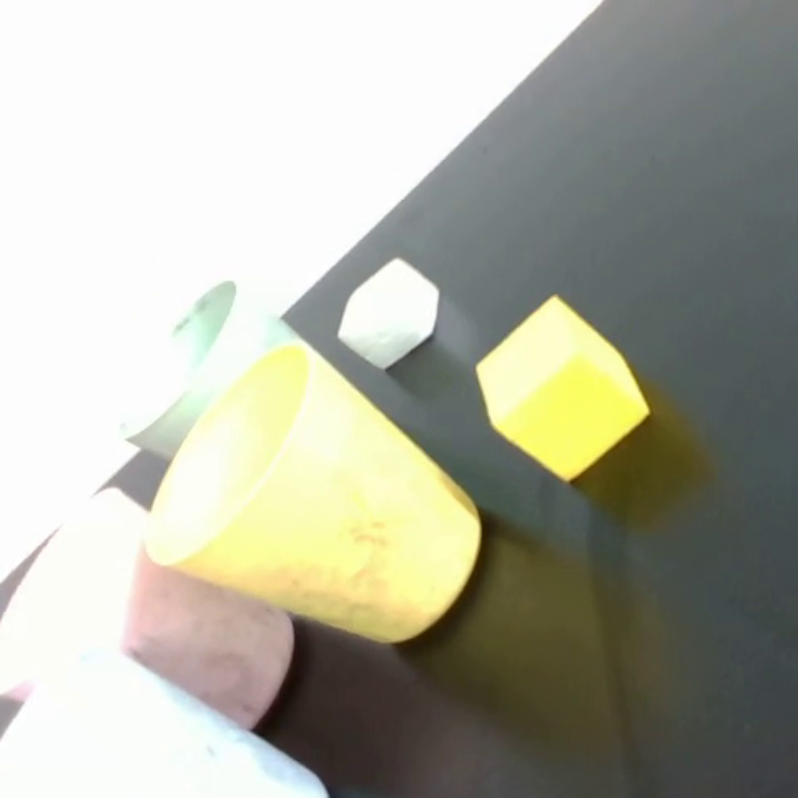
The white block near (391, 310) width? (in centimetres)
Probably around 4.8 centimetres.

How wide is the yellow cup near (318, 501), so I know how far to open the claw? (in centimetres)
I'd say 6.6 centimetres.

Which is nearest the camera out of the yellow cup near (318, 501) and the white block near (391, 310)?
The yellow cup, I think.

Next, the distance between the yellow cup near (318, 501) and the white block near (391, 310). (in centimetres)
18.3 centimetres or so.

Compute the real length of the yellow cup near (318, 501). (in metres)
0.103 metres, roughly.

